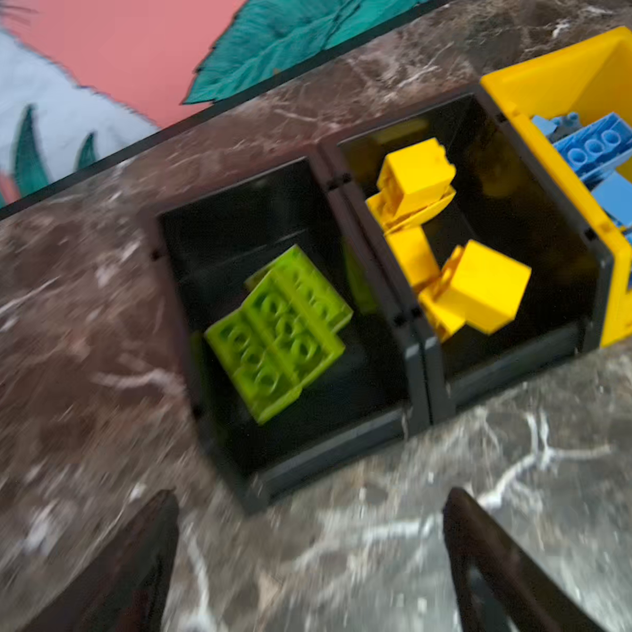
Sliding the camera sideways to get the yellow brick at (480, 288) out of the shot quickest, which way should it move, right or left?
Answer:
left
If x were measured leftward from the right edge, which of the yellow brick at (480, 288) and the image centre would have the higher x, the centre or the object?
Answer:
the centre
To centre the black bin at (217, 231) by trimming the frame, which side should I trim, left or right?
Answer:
right
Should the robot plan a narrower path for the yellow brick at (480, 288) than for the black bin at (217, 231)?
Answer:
yes
